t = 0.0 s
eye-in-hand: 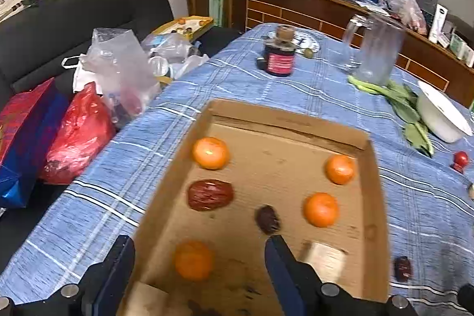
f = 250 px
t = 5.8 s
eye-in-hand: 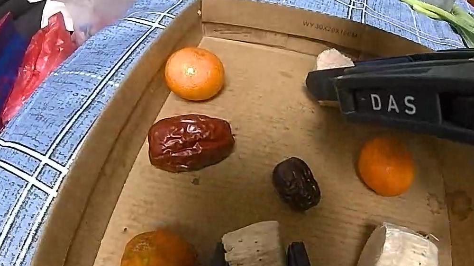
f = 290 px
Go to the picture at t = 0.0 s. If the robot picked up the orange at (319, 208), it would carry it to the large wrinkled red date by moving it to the left in the frame.
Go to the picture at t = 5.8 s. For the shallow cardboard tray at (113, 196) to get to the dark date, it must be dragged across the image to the right.
